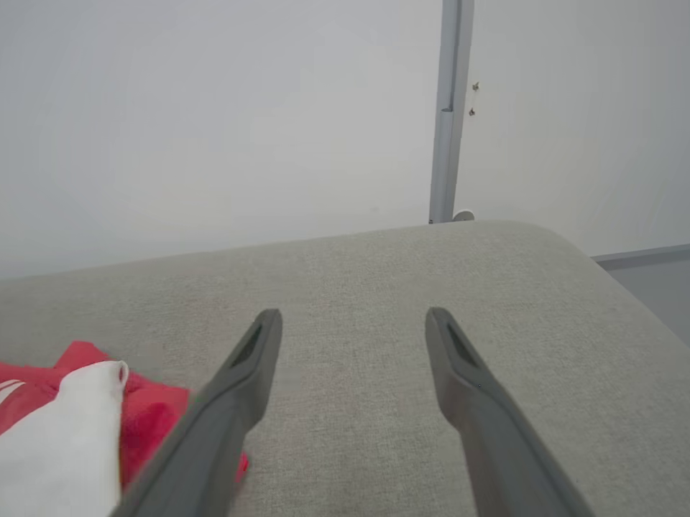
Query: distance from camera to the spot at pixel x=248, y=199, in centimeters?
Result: 58.1 cm.
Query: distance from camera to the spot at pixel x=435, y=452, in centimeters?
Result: 22.2 cm.
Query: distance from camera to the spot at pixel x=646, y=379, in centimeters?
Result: 25.4 cm.
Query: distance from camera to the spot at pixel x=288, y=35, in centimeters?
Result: 45.5 cm.
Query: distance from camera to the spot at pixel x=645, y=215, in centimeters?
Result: 77.8 cm.
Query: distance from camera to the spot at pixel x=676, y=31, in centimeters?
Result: 56.5 cm.
